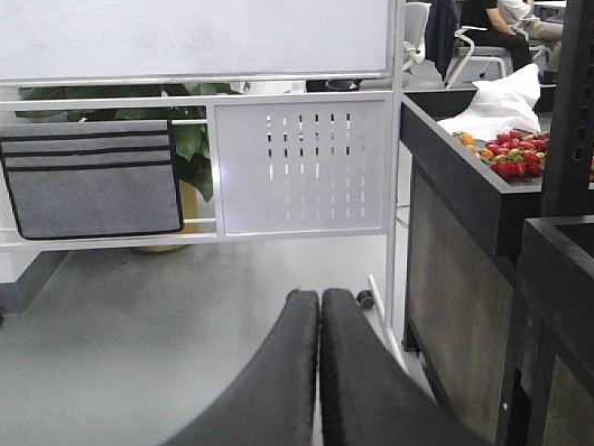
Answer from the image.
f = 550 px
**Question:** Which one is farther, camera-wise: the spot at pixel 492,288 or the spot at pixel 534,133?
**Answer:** The spot at pixel 534,133

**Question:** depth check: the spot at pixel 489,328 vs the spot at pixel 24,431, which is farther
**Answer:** The spot at pixel 24,431

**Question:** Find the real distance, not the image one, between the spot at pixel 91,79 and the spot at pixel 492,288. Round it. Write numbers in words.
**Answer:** Ninety-seven centimetres

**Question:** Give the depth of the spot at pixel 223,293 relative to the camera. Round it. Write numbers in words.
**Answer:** Two hundred centimetres

